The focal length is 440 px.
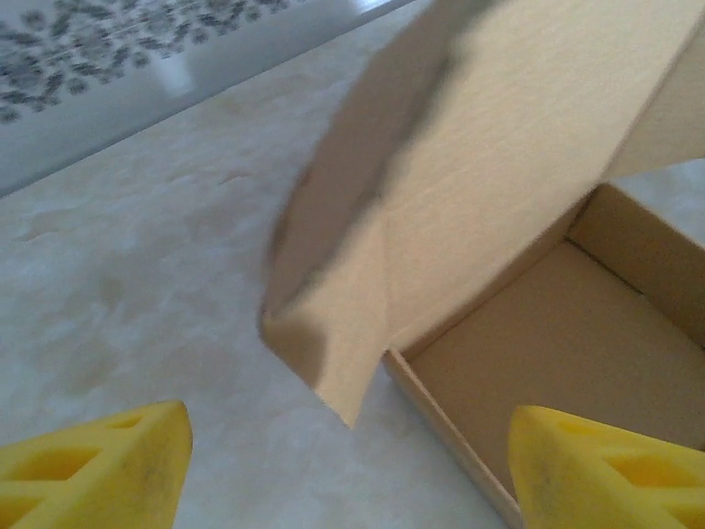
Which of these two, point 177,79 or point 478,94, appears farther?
point 177,79

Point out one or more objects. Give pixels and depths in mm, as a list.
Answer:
- paper box (596,331): 249 mm

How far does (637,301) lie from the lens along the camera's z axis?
258 mm

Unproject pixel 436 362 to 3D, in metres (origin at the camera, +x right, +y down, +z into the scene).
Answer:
(0.052, 0.053, 0.247)

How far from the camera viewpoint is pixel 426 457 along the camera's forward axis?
9.05 inches

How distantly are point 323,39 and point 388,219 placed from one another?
1.442ft

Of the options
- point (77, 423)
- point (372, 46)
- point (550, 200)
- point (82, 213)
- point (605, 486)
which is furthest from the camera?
point (372, 46)

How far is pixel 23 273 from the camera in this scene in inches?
12.53

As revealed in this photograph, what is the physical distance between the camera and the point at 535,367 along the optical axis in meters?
0.24

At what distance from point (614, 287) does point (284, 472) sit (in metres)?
0.22

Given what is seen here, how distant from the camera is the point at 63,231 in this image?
1.112 ft

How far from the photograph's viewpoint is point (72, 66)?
36.4cm

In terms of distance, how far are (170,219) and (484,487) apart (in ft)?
0.92

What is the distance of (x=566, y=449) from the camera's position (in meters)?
0.07

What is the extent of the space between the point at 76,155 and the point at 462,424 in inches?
16.00

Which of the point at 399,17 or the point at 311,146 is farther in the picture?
the point at 399,17

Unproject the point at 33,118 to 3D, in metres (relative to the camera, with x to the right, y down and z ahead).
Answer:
(-0.269, -0.129, 0.370)

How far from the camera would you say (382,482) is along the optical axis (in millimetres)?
225
